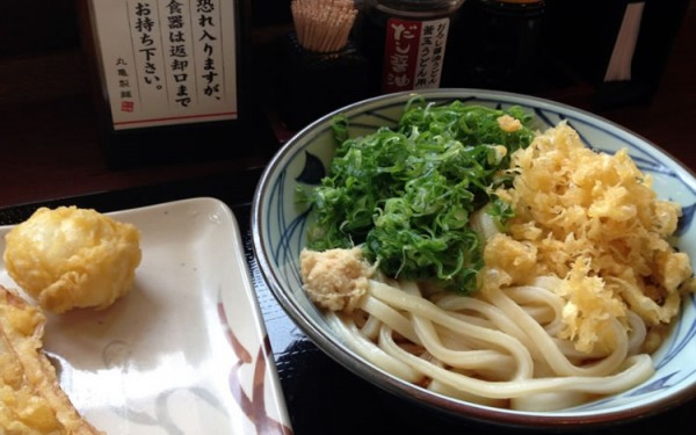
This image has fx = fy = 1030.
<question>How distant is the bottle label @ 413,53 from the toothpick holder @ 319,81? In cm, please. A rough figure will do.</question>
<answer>Somewhere around 6 centimeters.</answer>
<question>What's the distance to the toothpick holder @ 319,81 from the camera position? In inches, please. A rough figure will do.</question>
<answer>Its depth is about 24 inches.</answer>
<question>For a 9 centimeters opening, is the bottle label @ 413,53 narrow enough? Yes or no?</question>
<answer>yes</answer>
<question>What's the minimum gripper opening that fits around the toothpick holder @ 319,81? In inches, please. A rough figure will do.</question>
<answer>Somewhere near 2 inches.</answer>
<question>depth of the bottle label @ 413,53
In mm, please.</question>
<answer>Maybe 640 millimeters.</answer>
